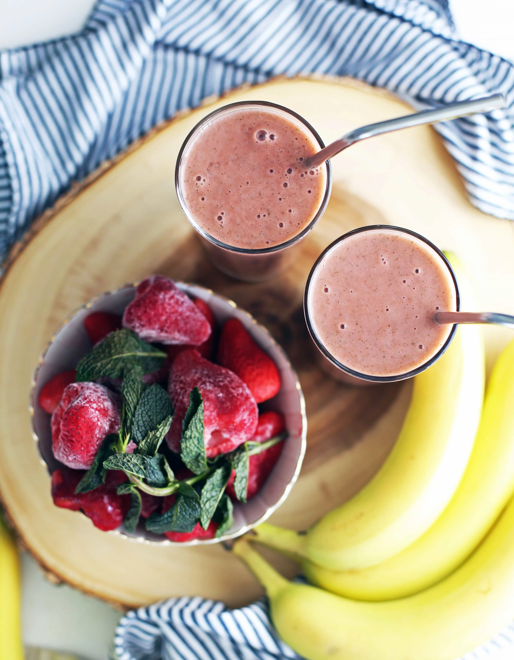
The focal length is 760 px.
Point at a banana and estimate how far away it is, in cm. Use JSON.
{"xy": [404, 470], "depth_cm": 36.8}
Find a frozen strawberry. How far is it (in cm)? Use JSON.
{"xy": [216, 403], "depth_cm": 34.2}
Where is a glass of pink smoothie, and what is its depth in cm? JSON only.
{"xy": [251, 187], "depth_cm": 35.7}
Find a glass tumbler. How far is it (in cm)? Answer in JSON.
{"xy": [238, 254], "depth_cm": 36.0}
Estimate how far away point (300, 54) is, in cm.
45.0
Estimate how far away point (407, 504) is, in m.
0.361
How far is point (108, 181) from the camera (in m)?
0.412
